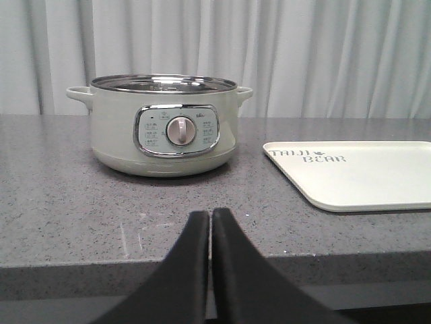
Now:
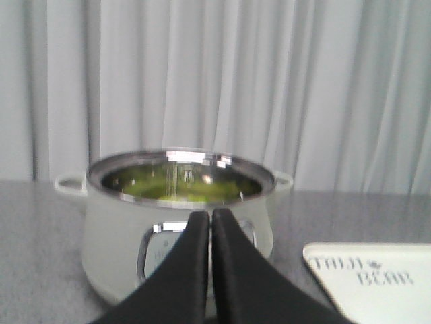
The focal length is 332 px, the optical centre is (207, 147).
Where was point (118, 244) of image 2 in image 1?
[118, 122]
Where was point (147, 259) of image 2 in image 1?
[140, 128]
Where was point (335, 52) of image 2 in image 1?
out of view
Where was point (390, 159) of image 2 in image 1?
[351, 88]
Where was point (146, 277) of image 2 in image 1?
[139, 141]
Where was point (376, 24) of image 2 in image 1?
out of view
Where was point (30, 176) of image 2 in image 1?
[37, 111]
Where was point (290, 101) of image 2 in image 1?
[261, 37]
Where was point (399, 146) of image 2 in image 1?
[358, 75]
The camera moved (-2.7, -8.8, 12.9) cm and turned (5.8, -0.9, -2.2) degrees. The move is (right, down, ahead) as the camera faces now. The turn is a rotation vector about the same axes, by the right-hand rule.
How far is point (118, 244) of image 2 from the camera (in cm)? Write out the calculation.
Match in image 1: (118, 122)
Lens distortion: small
Corrected for the turn = (118, 122) rotated by (-5.8, 0.9, 2.2) degrees = (124, 152)
Parallax in y = 152 - 244 = -92 px
Pixels from centre = 152 - 147 = 5 px
Depth = (focal length * move down - pixels from centre * move ahead) / parallax = (332 * (-8.8) - 5 * 12.9) / (-92) = (-2921.6 - 64.5) / (-92) = -2986.1 / (-92) = 32.5 cm
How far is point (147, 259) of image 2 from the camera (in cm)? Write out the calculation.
Match in image 1: (140, 128)
Lens distortion: small
Corrected for the turn = (140, 128) rotated by (-5.8, 0.9, 2.2) degrees = (146, 159)
Parallax in y = 159 - 259 = -100 px
Pixels from centre = 159 - 147 = 12 px
Depth = (focal length * move down - pixels from centre * move ahead) / parallax = (332 * (-8.8) - 12 * 12.9) / (-100) = (-2921.6 - 154.8) / (-100) = -3076.4 / (-100) = 30.8 cm
